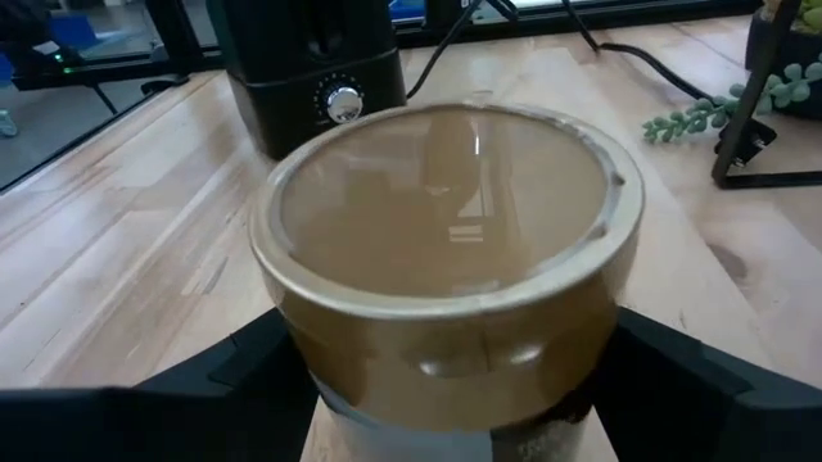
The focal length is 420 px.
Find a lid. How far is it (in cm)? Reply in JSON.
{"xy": [450, 209], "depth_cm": 10.4}
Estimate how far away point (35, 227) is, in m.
0.291
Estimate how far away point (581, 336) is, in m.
0.062
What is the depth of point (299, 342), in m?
0.071
